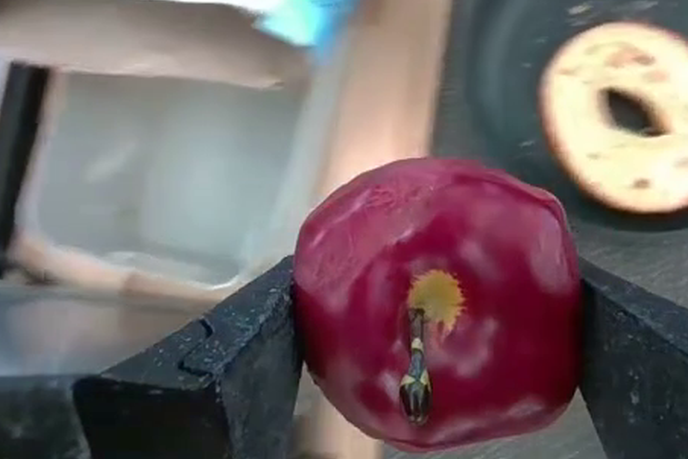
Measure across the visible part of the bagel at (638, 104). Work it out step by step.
True span ~ 10.8 cm
Opposite edges: (638, 23), (638, 212)
Span in pixels = 212 - 23 = 189 px
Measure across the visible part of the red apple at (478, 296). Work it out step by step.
True span ~ 5.2 cm
Opposite edges: (297, 321), (579, 283)
Span in pixels = sqrt((579 - 297)**2 + (321 - 283)**2) = 285 px
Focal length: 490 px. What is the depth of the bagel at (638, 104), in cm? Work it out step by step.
Depth = focal length * true span / span in pixels = 490 * 10.8 / 189 = 28.0 cm
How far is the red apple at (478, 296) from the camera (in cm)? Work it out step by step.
Depth = focal length * true span / span in pixels = 490 * 5.2 / 285 = 8.9 cm
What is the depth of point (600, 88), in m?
0.281
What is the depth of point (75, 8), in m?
0.231
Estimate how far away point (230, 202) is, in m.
0.334
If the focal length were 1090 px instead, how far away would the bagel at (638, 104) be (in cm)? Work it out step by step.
Depth = focal length * true span / span in pixels = 1090 * 10.8 / 189 = 62.3 cm
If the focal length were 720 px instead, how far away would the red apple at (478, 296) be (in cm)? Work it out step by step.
Depth = focal length * true span / span in pixels = 720 * 5.2 / 285 = 13.1 cm
